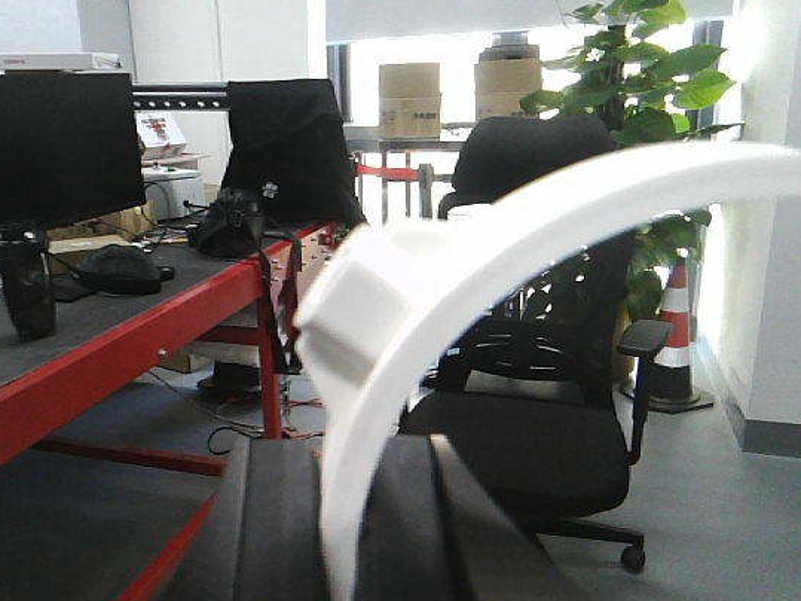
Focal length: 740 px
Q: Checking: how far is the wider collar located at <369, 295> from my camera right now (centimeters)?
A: Roughly 8.9 cm.
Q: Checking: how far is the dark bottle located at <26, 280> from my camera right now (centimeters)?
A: Roughly 128.7 cm.
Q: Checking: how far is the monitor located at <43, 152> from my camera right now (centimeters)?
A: Roughly 151.5 cm.
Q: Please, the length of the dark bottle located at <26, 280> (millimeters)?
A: Roughly 215 mm.
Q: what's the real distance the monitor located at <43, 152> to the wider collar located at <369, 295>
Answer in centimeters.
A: Roughly 157.2 cm.
